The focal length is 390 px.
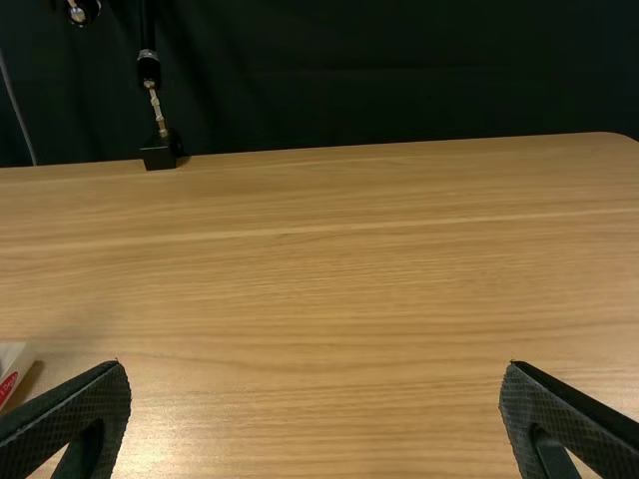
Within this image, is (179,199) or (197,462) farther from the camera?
(179,199)

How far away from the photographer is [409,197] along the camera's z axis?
1.520ft

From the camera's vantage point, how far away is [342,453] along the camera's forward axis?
222 mm

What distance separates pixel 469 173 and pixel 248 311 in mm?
351

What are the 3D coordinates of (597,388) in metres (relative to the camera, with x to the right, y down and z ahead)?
(0.182, 0.095, 0.245)

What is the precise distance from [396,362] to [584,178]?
384 mm

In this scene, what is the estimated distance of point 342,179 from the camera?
0.512m

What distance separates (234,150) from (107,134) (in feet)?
0.755

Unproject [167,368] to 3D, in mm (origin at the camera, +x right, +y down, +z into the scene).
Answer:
(-105, 92, 279)

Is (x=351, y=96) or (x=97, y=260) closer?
(x=97, y=260)

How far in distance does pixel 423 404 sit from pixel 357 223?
219 mm

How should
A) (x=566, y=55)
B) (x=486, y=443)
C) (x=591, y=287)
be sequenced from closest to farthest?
(x=486, y=443)
(x=591, y=287)
(x=566, y=55)

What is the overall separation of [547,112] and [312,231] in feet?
1.710

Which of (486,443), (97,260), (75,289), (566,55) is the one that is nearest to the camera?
(486,443)

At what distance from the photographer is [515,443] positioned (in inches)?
3.43

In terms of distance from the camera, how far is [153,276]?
1.207ft

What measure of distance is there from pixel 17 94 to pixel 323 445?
78.5cm

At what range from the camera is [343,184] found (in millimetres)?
501

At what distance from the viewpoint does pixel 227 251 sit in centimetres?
39.3

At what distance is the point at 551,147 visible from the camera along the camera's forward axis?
55.8 centimetres

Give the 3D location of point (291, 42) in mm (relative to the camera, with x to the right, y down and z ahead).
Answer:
(-36, -327, 632)

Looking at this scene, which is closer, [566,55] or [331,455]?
[331,455]

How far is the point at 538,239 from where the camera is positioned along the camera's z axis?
0.379 m
